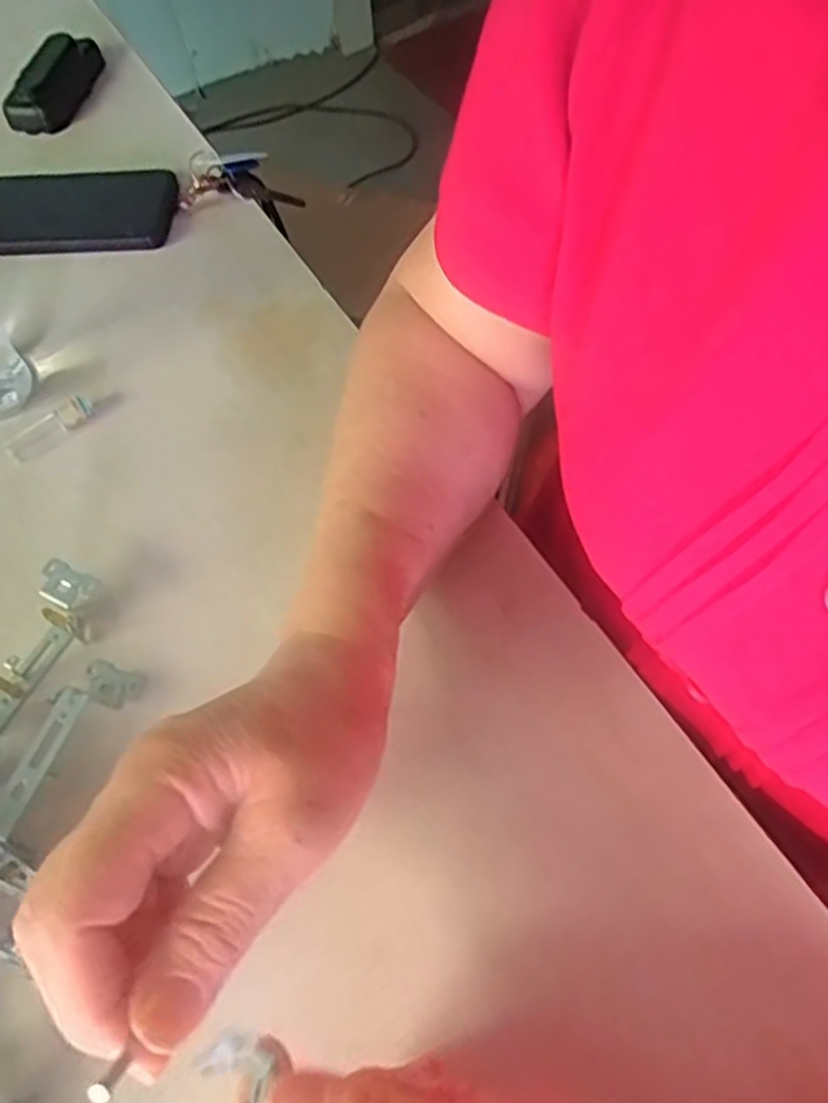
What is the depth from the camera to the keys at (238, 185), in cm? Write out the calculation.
Opposite edges: (189, 171), (306, 205)
Physical span across the view ≈ 9.3 cm
Apparent span = √((306 - 189)² + (205 - 171)²) = 122 px
Focal length ≈ 740 px
Depth = focal length × physical span / apparent span = 740 × 9.3 / 122 = 56.4 cm
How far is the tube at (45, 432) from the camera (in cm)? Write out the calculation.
Opposite edges: (12, 457), (91, 401)
Physical span across the view ≈ 5.8 cm
Apparent span = √((91 - 12)² + (457 - 401)²) = 97 px
Depth = focal length × physical span / apparent span = 740 × 5.8 / 97 = 44.2 cm
